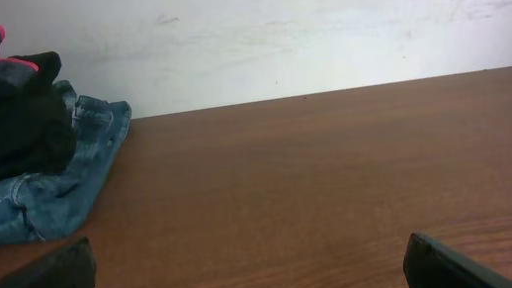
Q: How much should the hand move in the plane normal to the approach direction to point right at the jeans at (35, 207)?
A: The gripper should go 227 millimeters to the left and 137 millimeters down.
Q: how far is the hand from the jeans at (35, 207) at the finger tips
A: It measures 330 millimeters.
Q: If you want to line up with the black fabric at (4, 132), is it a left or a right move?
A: Hmm, left.
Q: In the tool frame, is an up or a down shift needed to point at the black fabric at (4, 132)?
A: Shift down.
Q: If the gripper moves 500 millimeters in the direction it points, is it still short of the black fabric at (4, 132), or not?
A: No.
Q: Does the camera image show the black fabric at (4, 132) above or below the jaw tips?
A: The black fabric at (4, 132) appears above the jaw tips in the camera image.
